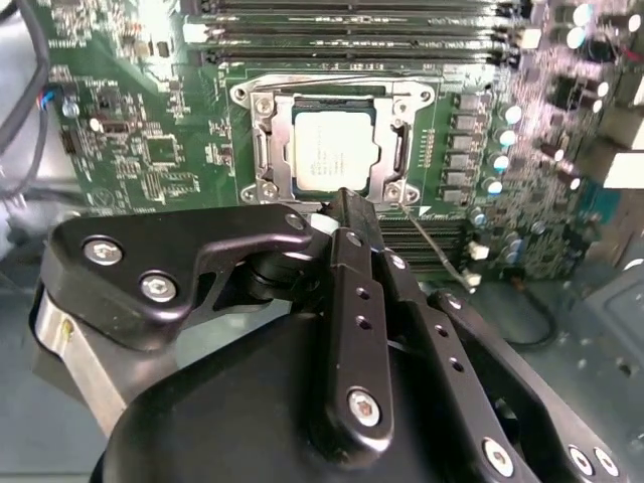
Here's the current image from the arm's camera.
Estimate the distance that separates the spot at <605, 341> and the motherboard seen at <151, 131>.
approx. 25.6 centimetres
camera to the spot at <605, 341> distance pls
approx. 19.7 centimetres
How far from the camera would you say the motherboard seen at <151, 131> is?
approx. 21.0 centimetres
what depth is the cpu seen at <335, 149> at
approx. 20.9 centimetres
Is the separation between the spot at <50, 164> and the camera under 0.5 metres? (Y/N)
Y
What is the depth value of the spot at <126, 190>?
approx. 22.8 centimetres
